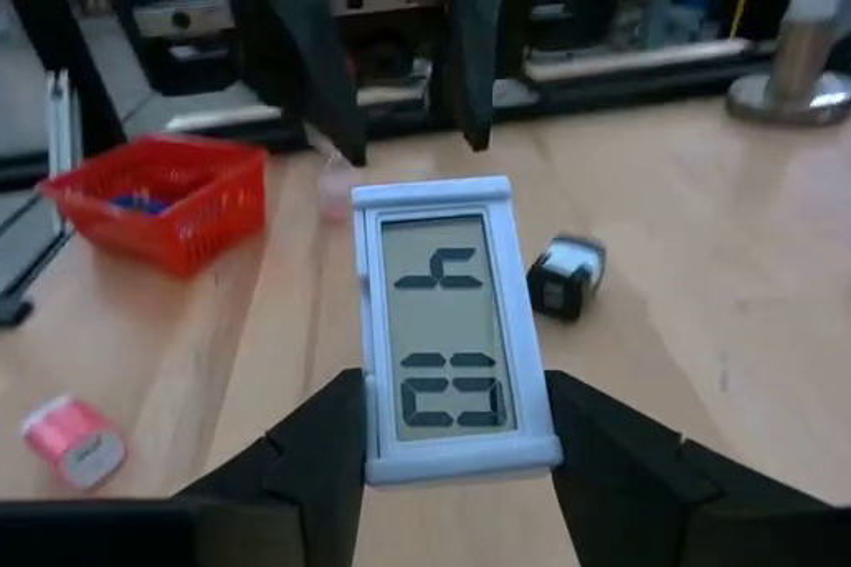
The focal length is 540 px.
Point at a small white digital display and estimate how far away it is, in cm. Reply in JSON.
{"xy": [450, 333], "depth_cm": 10.4}
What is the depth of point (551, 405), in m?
0.096
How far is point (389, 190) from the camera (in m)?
0.113
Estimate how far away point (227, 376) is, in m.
0.299
